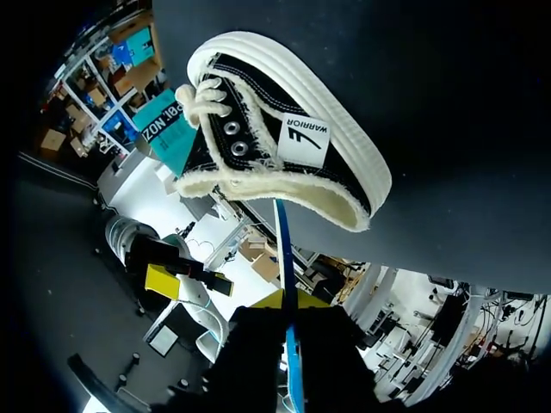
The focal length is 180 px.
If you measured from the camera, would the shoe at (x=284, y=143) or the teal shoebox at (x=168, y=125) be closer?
The shoe is nearer.

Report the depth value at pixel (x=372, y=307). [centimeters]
It's 150.3cm away.

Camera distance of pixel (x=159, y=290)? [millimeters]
135mm.

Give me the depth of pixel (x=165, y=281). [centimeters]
Its depth is about 13.8cm.

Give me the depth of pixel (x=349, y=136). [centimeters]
The depth is 12.0cm.

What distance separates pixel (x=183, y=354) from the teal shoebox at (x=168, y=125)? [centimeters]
Just about 365.8cm.

